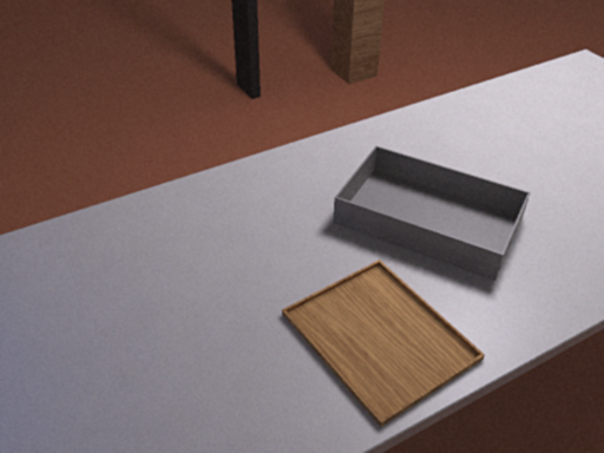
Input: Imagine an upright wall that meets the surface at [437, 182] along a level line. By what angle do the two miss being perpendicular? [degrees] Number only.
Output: 90
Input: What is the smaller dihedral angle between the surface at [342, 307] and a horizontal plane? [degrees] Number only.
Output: 0
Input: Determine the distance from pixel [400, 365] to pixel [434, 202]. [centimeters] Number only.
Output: 40.9
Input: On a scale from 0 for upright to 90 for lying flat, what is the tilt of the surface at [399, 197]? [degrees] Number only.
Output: 90
